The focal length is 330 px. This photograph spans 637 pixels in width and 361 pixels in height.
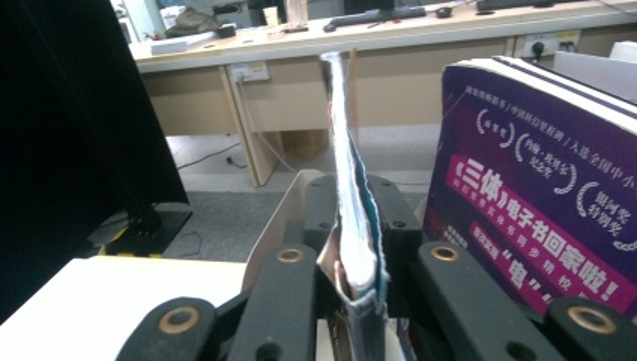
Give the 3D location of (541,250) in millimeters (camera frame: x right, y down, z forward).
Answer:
(95, 30, 138)

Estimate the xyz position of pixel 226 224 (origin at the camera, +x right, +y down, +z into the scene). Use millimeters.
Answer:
(-441, 210, 1564)

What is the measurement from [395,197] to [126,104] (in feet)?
4.683

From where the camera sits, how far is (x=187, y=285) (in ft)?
1.389

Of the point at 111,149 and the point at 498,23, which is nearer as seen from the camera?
the point at 498,23

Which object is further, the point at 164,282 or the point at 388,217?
the point at 164,282

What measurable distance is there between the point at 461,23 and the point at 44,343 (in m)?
1.419

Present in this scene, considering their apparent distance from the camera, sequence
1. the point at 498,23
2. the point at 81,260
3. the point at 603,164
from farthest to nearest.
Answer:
the point at 498,23, the point at 81,260, the point at 603,164

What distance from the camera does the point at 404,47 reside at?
1.282 metres

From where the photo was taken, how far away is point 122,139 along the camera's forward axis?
1.353m

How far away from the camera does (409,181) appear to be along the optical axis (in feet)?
5.508

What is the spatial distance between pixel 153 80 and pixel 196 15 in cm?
43.2

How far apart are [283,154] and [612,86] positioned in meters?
1.877

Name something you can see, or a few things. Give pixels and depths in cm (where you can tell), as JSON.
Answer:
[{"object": "desk", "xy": [451, 29], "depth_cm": 120.3}, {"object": "purple book", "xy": [526, 187], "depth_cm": 14.8}, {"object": "thin book", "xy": [341, 113]}]

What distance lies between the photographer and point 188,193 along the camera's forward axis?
1859 mm

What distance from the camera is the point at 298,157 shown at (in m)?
2.000

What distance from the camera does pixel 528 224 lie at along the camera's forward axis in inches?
5.78

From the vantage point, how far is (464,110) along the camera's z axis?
0.191 metres
